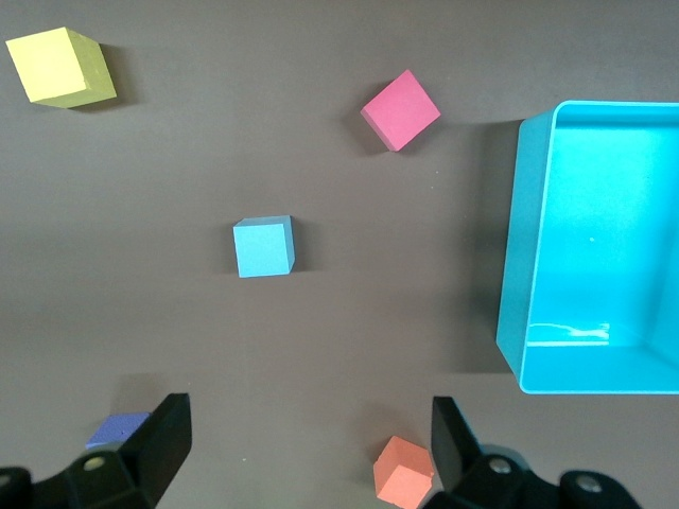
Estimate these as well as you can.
The pink cube at <401, 110> lies, in relation to the blue block at <265, 248>, on the right side of it in the image.
Considering only the image's vertical axis, the way the blue block at <265, 248> lies from the pink cube at <401, 110> is down.
